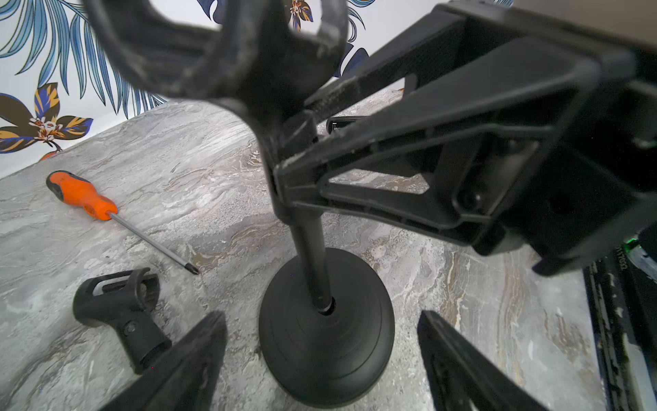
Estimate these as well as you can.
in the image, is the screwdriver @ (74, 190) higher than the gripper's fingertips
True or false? true
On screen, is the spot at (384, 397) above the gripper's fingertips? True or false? false
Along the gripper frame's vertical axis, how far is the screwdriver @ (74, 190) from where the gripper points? down: 1.3 in
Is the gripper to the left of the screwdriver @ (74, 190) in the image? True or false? false
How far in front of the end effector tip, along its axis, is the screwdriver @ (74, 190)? around 7.2 in
